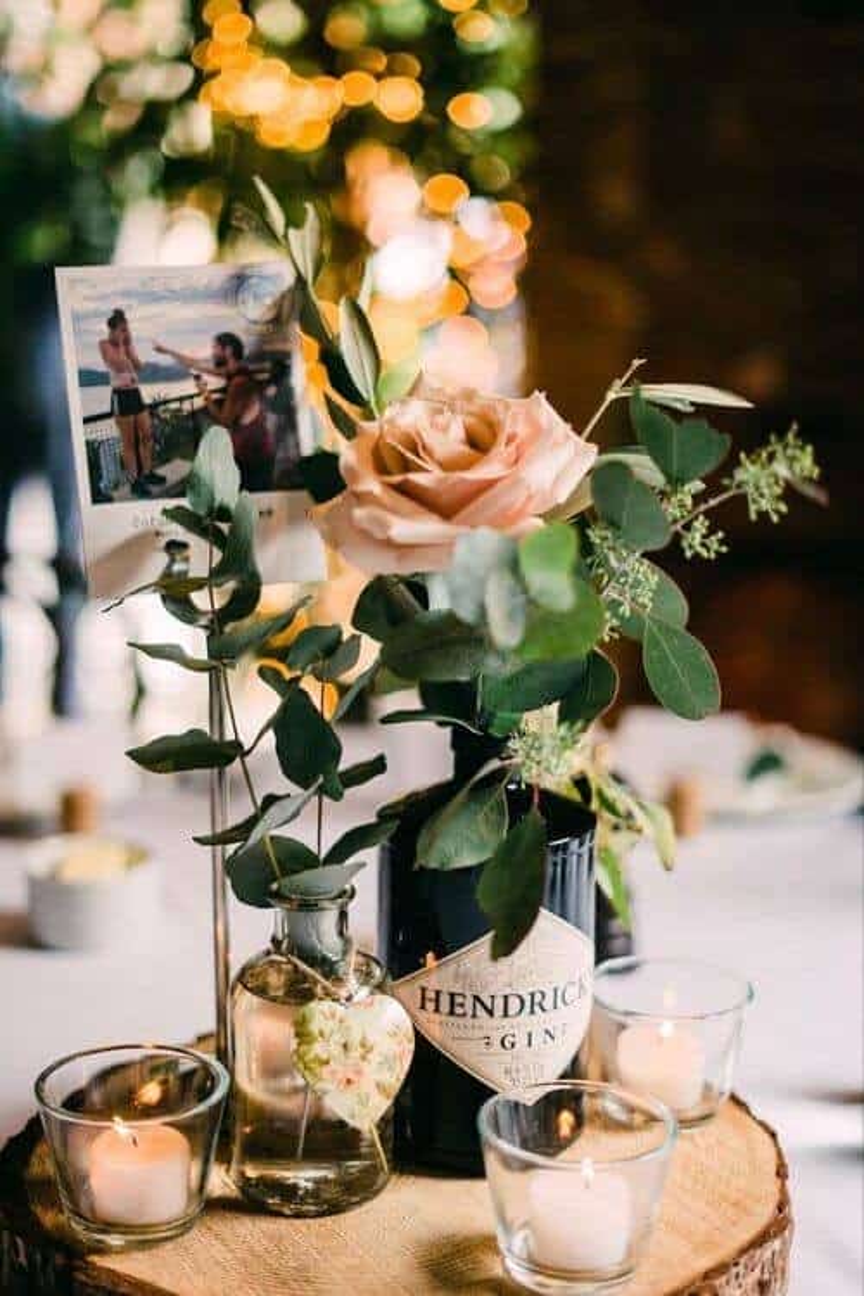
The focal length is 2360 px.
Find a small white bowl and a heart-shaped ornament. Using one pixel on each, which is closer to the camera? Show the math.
Small white bowl: at (90, 897), depth: about 129.7 cm
Heart-shaped ornament: at (355, 1054), depth: about 89.8 cm
Compare the depths: 89.8 < 129.7
Answer: heart-shaped ornament
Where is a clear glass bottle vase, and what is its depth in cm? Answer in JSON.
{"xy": [273, 1082], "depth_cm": 93.2}
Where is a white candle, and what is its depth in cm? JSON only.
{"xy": [139, 1174], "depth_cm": 89.7}
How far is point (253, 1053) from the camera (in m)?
0.94
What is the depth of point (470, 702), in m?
0.90
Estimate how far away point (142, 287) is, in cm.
96.0
